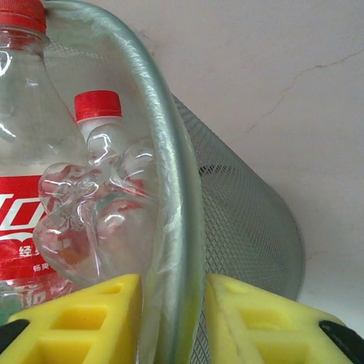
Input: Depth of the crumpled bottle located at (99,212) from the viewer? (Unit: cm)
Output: Depth: 14.3cm.
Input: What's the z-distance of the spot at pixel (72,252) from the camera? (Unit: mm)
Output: Looks like 141mm.
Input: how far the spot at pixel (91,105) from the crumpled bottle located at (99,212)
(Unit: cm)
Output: About 5.9cm.
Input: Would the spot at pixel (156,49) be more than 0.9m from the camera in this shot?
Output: No.
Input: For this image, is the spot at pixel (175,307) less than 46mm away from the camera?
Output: No.
